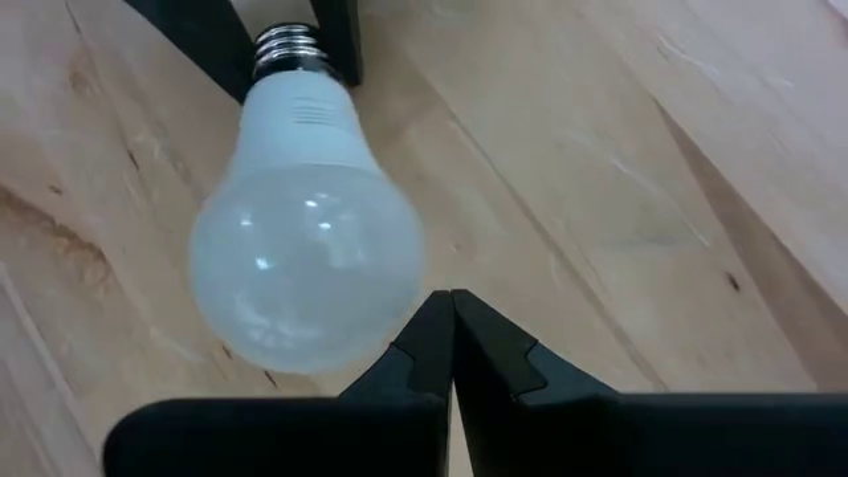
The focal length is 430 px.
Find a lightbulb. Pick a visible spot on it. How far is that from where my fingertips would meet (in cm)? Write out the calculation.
Where the fingertips would meet: at (464, 308), depth ≈ 10.9 cm
Lightbulb: at (308, 256), depth ≈ 8.8 cm
Forward = object depth - fingertip depth = 8.8 - 10.9 = -2.1 cm
Right of the fingertips ≈ -3.4 cm
Down from the fingertips ≈ -1.4 cm
Straight-line distance = sqrt(forward^2 + right^2 + down^2) = sqrt((-2.1)^2 + (-3.4)^2 + (-1.4)^2) = 4.2 cm
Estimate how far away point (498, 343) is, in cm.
7.6
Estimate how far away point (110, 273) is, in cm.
16.9
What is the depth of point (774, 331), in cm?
11.0
